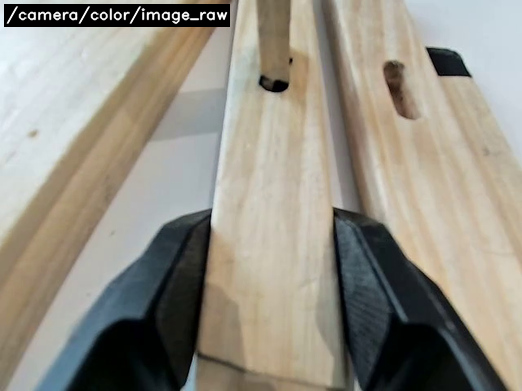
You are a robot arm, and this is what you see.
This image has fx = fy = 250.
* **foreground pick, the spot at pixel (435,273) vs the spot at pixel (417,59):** the spot at pixel (435,273)
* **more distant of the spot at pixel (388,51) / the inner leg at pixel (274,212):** the spot at pixel (388,51)
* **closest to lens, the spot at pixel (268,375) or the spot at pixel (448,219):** the spot at pixel (268,375)
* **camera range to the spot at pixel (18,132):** 8.2cm
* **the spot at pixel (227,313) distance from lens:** 7.2cm
